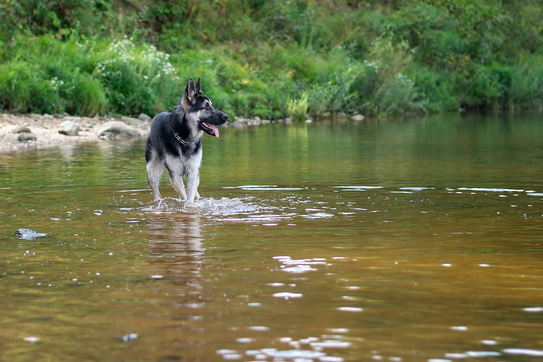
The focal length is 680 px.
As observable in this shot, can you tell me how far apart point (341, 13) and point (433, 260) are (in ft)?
120

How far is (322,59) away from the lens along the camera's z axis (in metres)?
32.9

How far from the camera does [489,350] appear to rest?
324 centimetres

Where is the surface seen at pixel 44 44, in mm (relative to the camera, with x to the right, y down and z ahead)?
(-8001, -4807, 23969)

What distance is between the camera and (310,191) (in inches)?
358

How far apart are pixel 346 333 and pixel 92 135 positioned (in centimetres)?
1714

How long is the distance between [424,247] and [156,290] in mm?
2378

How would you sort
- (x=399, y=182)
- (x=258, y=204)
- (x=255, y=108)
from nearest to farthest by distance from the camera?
1. (x=258, y=204)
2. (x=399, y=182)
3. (x=255, y=108)

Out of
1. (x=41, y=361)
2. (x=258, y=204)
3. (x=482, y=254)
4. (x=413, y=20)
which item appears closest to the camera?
(x=41, y=361)

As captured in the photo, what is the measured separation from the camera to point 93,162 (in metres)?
13.1

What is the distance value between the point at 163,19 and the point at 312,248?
30.4m

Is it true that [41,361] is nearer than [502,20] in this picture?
Yes

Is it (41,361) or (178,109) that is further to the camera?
(178,109)

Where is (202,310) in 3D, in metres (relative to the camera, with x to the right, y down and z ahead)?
(-0.40, 0.74, 3.90)

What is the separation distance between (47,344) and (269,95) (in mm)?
25783

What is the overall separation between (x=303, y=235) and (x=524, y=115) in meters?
27.0

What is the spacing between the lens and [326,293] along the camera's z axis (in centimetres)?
426

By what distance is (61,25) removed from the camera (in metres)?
28.1

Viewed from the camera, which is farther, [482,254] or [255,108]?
[255,108]

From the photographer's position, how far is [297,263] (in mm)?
5055

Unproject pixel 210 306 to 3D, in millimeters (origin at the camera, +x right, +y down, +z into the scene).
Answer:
(-355, 737, 3973)

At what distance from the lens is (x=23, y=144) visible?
16.6m

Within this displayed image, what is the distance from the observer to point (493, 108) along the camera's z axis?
3694 cm
